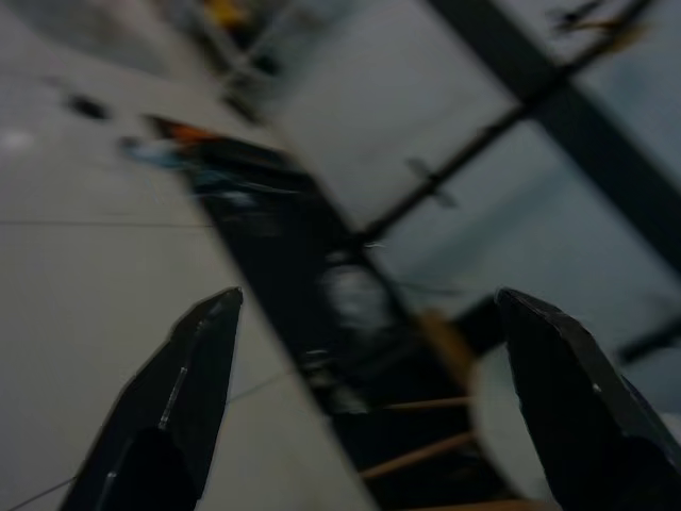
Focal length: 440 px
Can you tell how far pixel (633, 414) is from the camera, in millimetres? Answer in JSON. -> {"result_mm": 68}
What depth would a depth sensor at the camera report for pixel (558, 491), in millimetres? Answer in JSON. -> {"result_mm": 92}
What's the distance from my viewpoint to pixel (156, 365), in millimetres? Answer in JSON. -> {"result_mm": 80}
